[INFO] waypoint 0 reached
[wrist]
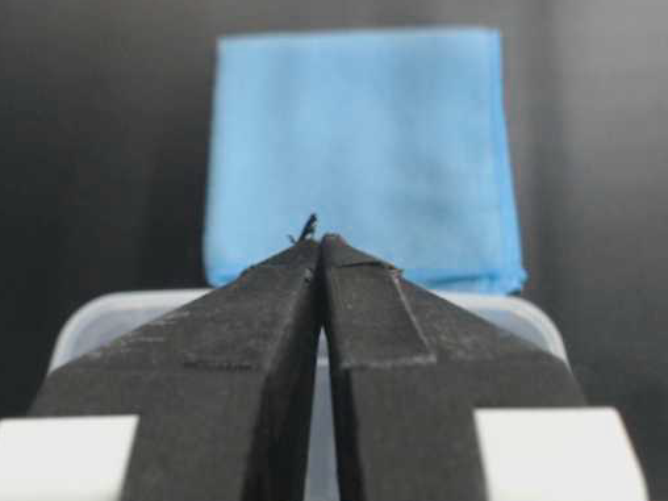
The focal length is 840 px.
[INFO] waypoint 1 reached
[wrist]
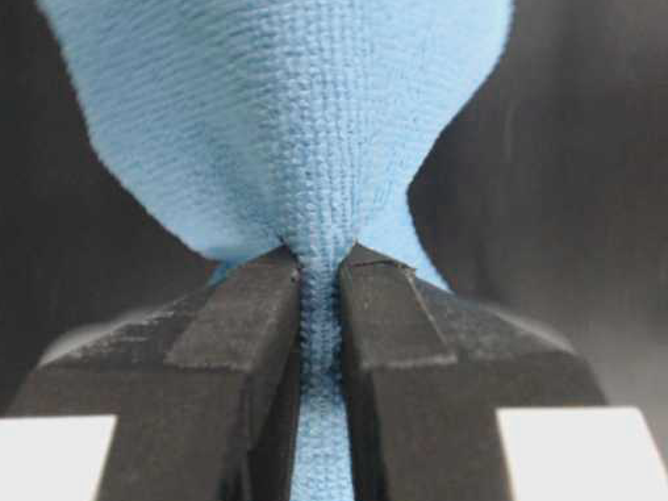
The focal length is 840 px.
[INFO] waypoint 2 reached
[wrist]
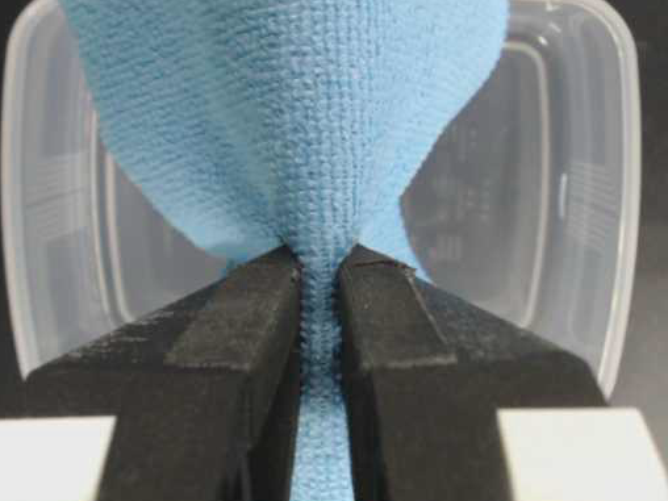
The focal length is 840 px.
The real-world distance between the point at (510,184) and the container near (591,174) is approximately 3 centimeters.
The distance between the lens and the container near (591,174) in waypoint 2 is 32 centimeters.
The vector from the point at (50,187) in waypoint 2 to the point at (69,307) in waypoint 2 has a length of 5 centimeters.
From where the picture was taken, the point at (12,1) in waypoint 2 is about 33 centimeters away.
